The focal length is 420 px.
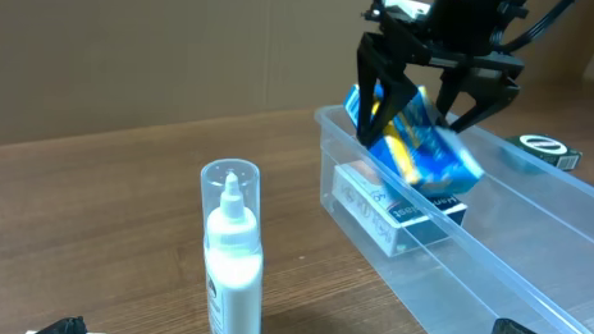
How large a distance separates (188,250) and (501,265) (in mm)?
248

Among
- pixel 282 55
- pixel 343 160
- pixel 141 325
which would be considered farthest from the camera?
pixel 282 55

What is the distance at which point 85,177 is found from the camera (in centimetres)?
45.8

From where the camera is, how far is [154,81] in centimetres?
56.1

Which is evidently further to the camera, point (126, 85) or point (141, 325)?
point (126, 85)

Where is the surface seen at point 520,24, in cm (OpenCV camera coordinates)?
(41.9, -26.6, 80.0)

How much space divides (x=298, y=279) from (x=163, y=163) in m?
0.248

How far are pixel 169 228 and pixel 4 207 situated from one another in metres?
0.170

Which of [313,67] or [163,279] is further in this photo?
[313,67]

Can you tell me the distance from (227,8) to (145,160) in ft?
0.746

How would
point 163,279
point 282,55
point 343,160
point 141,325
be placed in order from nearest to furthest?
point 141,325, point 163,279, point 343,160, point 282,55

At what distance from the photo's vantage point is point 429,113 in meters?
0.374

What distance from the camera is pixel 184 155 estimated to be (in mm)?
516

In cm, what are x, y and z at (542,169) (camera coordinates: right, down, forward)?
(19.2, 0.2, 32.7)

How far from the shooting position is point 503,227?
371 millimetres

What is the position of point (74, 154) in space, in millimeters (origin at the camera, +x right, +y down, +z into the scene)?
(-273, -15, 504)

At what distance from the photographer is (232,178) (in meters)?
0.200

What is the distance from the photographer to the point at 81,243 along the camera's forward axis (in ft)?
1.179

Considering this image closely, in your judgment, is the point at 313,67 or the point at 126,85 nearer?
the point at 126,85

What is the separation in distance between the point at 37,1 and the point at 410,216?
46.6cm

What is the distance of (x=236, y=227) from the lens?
0.663 feet

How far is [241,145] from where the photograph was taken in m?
0.549

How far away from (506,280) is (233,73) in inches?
18.78
